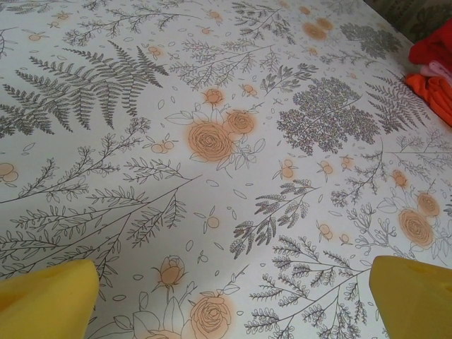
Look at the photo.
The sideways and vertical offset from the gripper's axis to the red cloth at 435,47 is 283mm right and 60mm up.
